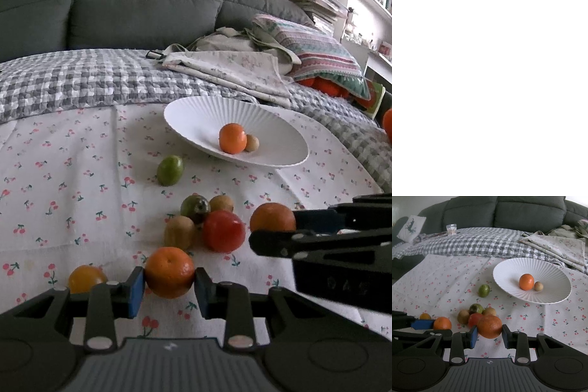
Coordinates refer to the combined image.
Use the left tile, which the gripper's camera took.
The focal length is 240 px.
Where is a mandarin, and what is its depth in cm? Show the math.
Pixel: (169, 271)
Edge pixels: (164, 298), (173, 247)
Apparent span = √((173 - 164)² + (298 - 247)²) = 52 px
Actual span ≈ 3.3 cm
Distance from the camera = focal length · actual span / apparent span = 240 · 3.3 / 52 = 15.2 cm
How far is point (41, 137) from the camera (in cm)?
32.0
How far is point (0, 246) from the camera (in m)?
0.187
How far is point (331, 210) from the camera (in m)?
0.151
